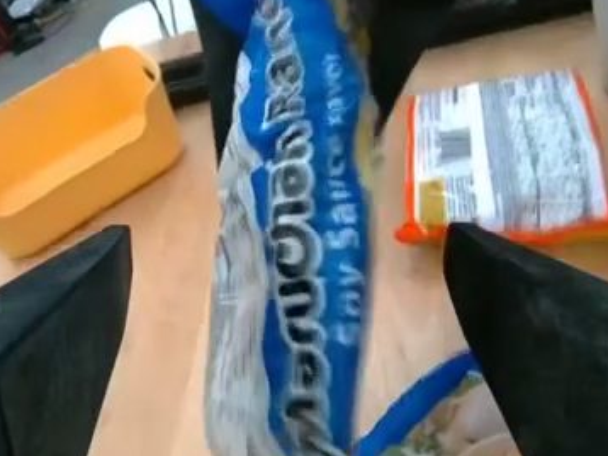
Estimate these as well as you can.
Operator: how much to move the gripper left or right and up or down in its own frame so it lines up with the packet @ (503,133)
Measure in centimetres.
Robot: 14.1 cm to the right and 3.8 cm down.
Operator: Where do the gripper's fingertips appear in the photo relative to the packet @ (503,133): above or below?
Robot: Below.
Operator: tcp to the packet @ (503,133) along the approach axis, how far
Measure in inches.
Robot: 8.2 in.
